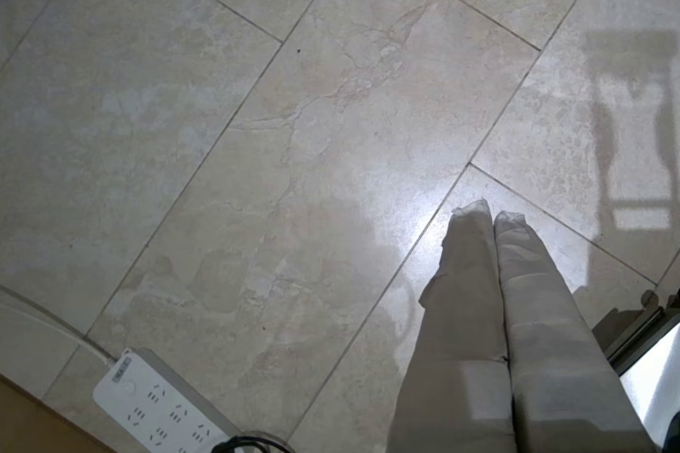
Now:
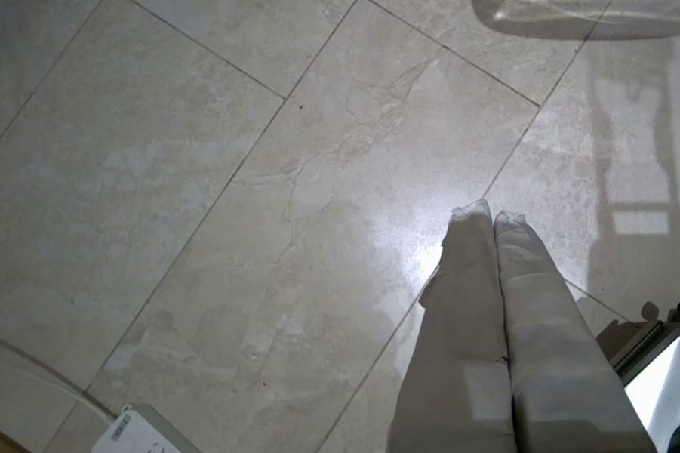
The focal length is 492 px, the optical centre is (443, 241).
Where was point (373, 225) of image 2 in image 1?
[372, 170]
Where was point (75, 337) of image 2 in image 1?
[74, 282]
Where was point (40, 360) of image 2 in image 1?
[40, 305]
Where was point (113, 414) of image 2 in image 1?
[114, 358]
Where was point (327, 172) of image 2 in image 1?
[325, 116]
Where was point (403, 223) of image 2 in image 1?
[402, 167]
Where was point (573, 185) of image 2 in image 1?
[573, 130]
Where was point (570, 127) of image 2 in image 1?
[571, 72]
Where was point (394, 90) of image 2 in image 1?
[393, 34]
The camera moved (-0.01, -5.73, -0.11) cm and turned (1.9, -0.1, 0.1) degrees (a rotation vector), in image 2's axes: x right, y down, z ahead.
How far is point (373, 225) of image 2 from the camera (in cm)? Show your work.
Same point in image 1: (372, 170)
Lens distortion: small
Corrected for the turn = (372, 170) rotated by (-1.9, 0.1, -0.1) degrees = (373, 187)
Disparity in y = 187 − 225 = -38 px
Pixels from centre = 187 − 241 = -54 px
Depth = (focal length × move down − pixels from centre × move ahead) ÷ disparity = (492 × (-5.73) − (-54) × (-0.11)) ÷ (-38) = (-2819.16 − 5.94) ÷ (-38) = -2825.1 ÷ (-38) = 74.3 cm
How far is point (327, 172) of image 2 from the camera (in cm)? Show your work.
Same point in image 1: (325, 116)
Lens distortion: small
Corrected for the turn = (325, 116) rotated by (-1.9, 0.1, -0.1) degrees = (327, 133)
Disparity in y = 133 − 172 = -39 px
Pixels from centre = 133 − 241 = -108 px
Depth = (focal length × move down − pixels from centre × move ahead) ÷ disparity = (492 × (-5.73) − (-108) × (-0.11)) ÷ (-39) = (-2819.16 − 11.88) ÷ (-39) = -2831.04 ÷ (-39) = 72.6 cm
